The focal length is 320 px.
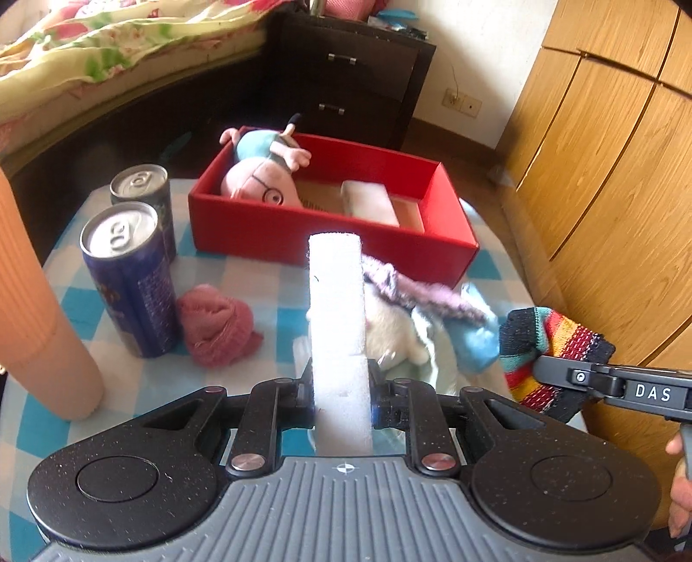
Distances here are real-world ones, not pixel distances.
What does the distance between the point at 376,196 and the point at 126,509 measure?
405 mm

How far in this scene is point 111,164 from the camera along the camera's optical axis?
0.456 meters

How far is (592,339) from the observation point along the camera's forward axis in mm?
164

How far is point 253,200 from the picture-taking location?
291 mm

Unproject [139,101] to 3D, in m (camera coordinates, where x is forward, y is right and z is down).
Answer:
(0.452, -0.400, -0.371)

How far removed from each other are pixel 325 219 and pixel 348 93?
87.2 centimetres

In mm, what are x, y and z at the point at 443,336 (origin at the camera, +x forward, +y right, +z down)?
(233, 74, 34)

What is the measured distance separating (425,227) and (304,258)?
0.191m

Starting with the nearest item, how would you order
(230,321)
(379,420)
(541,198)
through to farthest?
(379,420), (230,321), (541,198)

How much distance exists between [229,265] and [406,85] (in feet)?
2.940

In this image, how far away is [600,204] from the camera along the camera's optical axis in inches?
21.51

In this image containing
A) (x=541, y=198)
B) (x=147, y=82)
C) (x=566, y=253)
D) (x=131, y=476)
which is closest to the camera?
(x=131, y=476)

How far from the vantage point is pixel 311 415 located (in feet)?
0.330

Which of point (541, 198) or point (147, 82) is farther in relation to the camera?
point (541, 198)

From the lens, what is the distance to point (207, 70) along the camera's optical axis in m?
0.615

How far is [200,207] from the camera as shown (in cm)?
26.8

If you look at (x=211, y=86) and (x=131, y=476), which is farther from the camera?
(x=211, y=86)

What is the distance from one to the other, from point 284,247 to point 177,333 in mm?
131

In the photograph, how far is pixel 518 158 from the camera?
1.026 meters

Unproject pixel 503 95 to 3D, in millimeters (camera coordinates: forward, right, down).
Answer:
(1092, 690, -854)

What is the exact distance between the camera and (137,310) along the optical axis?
0.581 feet

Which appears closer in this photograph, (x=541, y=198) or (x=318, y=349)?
(x=318, y=349)

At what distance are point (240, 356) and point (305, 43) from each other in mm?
1021
